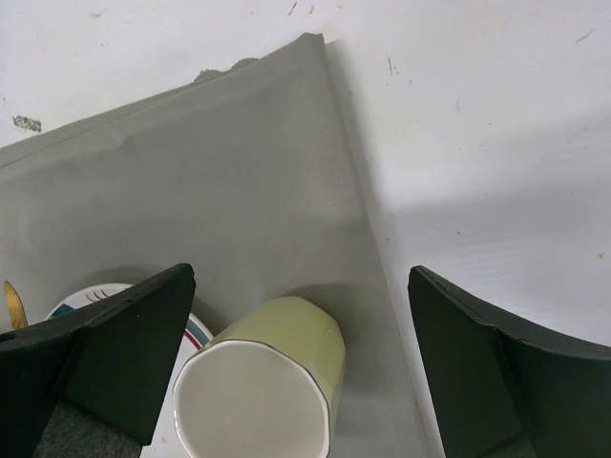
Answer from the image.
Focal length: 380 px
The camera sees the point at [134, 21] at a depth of 12 inches.
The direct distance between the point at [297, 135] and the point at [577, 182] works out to 8 inches.
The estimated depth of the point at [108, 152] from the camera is 12 inches.
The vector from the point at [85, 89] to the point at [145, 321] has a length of 11 inches.
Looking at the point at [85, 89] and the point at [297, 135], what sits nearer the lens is the point at [297, 135].
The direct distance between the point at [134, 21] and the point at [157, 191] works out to 6 inches.
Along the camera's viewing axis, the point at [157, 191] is 12 inches out.
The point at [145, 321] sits 4 inches from the camera.
